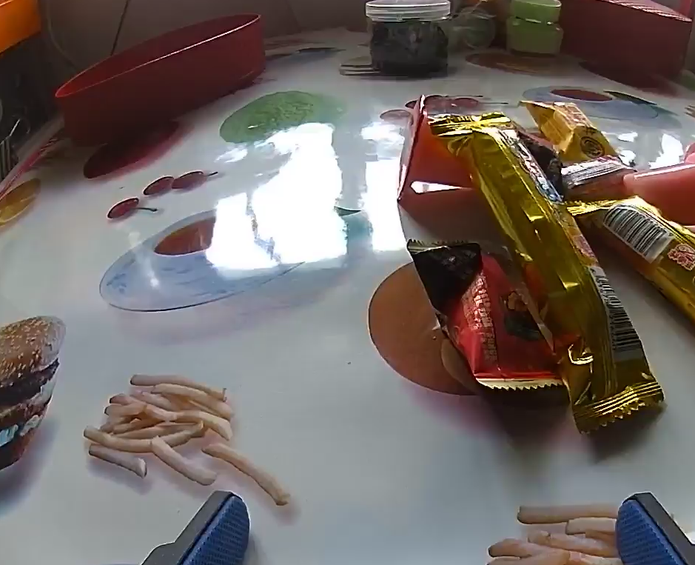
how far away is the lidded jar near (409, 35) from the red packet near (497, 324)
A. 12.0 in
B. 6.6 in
A.
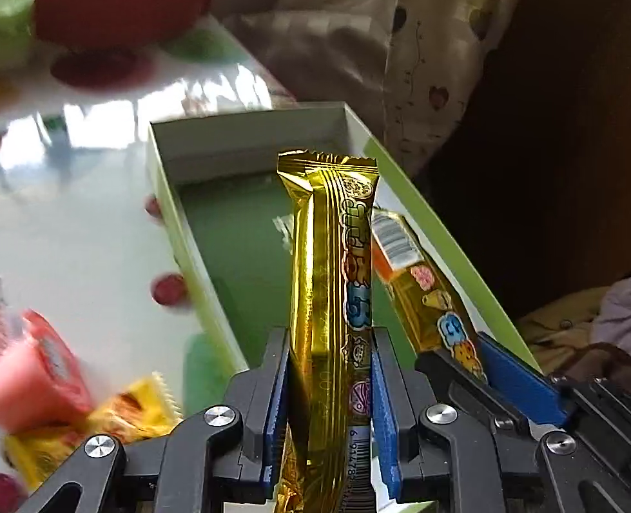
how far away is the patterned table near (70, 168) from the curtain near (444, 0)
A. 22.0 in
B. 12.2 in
A.
